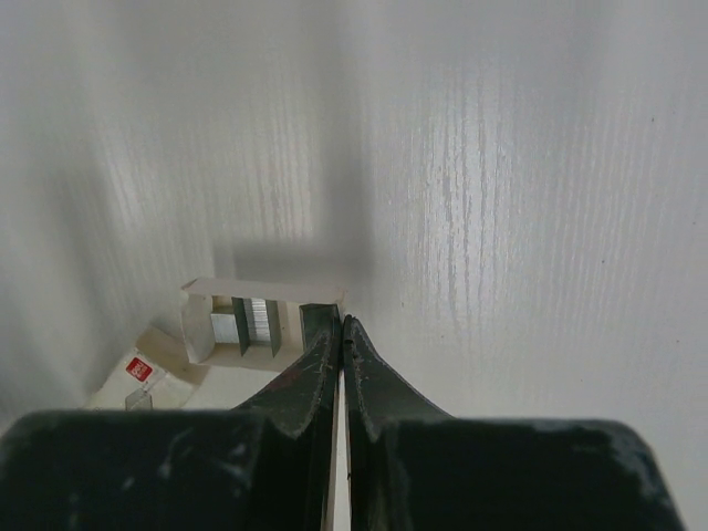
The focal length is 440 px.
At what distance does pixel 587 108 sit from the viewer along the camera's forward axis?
0.144 meters

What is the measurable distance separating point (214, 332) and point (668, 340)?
180 mm

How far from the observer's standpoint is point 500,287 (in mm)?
169

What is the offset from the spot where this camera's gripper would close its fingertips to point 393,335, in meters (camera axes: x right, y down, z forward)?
(0.020, 0.007, 0.029)

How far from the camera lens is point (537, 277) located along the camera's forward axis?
167mm

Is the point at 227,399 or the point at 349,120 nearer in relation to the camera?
the point at 349,120

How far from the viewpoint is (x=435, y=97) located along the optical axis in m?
0.144

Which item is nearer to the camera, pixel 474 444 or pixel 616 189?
pixel 474 444

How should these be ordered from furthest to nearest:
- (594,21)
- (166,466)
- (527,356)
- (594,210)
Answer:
1. (527,356)
2. (594,210)
3. (594,21)
4. (166,466)

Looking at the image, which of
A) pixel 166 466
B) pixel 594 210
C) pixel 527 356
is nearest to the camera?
pixel 166 466

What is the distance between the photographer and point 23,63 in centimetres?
14.3

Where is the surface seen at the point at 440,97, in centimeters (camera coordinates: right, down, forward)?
(2.9, -5.7, 14.4)

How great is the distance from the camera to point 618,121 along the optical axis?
14.5 centimetres

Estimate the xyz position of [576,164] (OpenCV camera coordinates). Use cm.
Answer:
(7.8, -3.7, 15.1)

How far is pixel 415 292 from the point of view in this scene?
0.171 metres

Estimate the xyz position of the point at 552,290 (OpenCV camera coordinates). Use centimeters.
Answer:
(7.8, 0.8, 16.9)

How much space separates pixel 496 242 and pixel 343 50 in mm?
86

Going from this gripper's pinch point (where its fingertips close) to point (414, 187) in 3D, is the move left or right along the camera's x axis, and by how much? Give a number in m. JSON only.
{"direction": "right", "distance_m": 0.025}

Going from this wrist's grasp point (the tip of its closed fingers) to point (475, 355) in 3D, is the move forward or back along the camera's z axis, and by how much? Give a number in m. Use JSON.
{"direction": "forward", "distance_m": 0.032}

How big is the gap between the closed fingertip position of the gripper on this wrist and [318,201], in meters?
0.047

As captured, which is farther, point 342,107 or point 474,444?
point 342,107

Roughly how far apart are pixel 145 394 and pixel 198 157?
0.312 feet

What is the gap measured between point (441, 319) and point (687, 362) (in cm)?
10.6

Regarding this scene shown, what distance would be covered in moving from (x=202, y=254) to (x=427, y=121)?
9.7 centimetres

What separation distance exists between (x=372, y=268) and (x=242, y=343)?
0.055 metres

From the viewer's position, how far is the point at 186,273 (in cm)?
17.0

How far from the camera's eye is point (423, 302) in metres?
0.172
